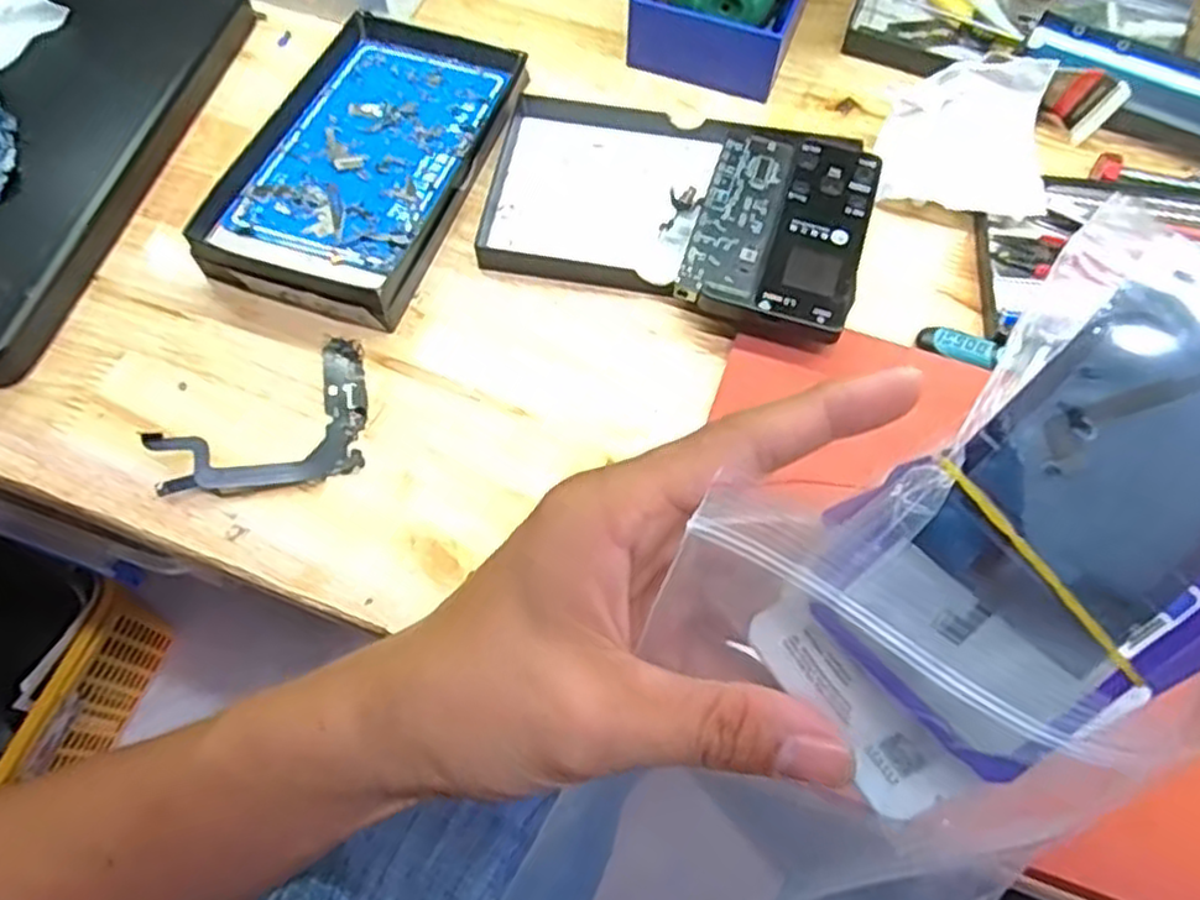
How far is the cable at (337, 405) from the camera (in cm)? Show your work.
Edges: (159, 496), (367, 392)
True size ~ 10.0 cm
Size in pixels = sqrt((367 - 159)**2 + (496 - 392)**2) = 233 px
Focal length ~ 830 px
Distance from the camera = focal length * true size / size in pixels = 830 * 10.0 / 233 = 35.6 cm
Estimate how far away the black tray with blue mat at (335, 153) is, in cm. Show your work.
Edges: (425, 27), (279, 299)
True size ~ 15.4 cm
Size in pixels = sqrt((425 - 279)**2 + (299 - 27)**2) = 309 px
Distance from the camera = focal length * true size / size in pixels = 830 * 15.4 / 309 = 41.4 cm
